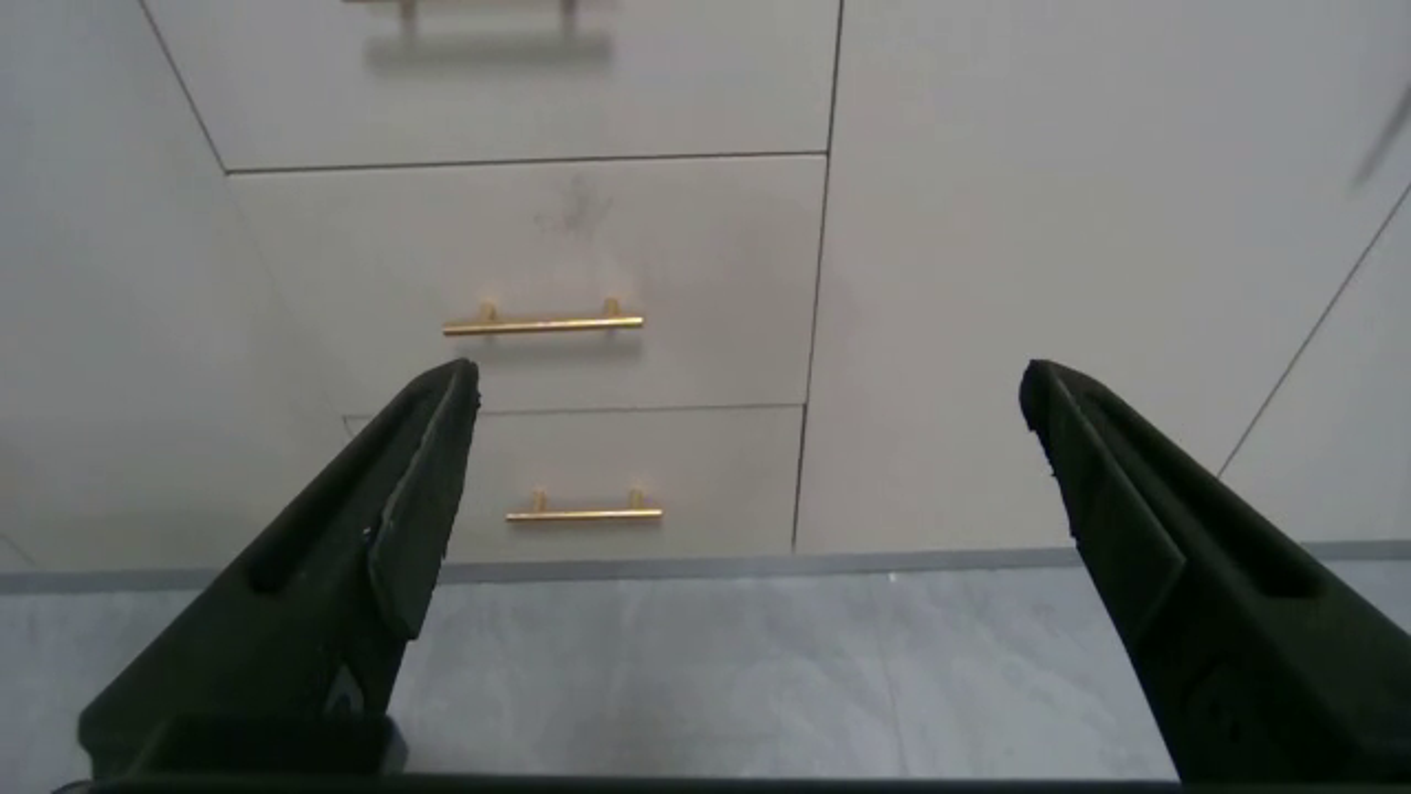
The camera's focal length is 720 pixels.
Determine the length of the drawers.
approximately 408 mm
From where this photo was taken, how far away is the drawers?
approximately 526 mm
